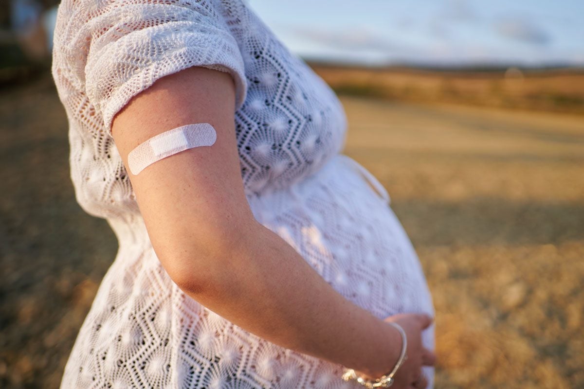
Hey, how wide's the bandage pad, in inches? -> It measures about 0.7 in.
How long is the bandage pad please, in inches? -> My estimate is 2.8 in.
